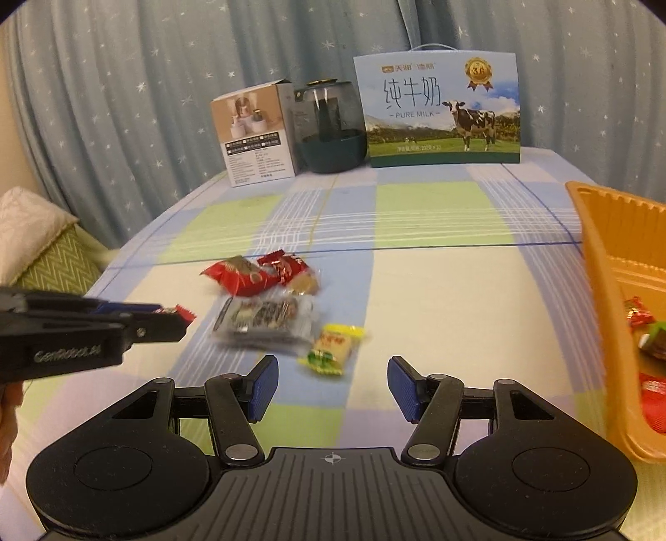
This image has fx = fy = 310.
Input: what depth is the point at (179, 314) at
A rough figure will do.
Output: Estimated at 18 cm.
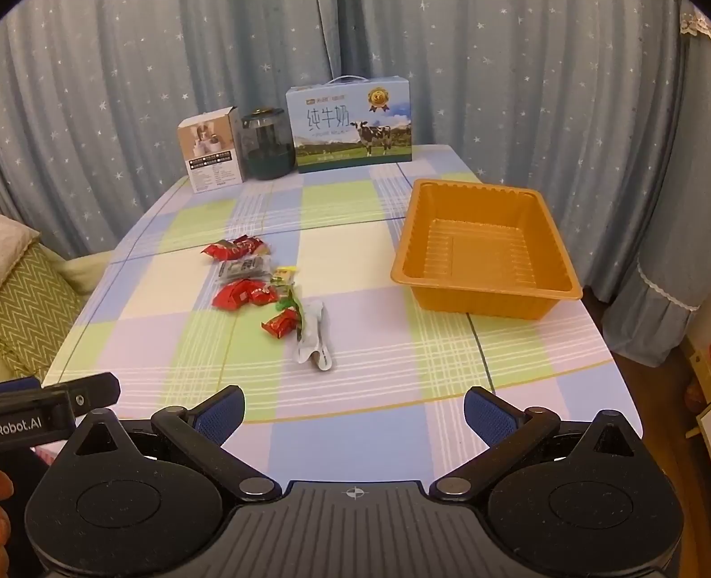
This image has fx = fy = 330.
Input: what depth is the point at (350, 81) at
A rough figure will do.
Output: Estimated at 68 cm.
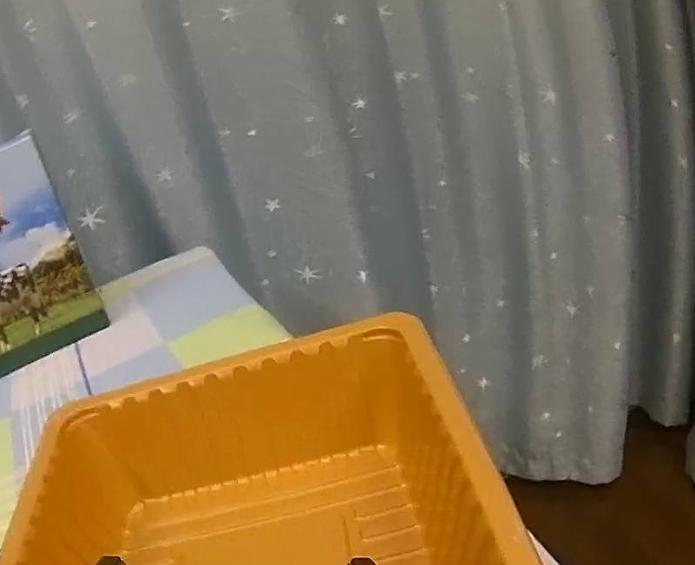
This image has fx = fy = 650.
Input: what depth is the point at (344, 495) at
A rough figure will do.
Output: Estimated at 33 cm.
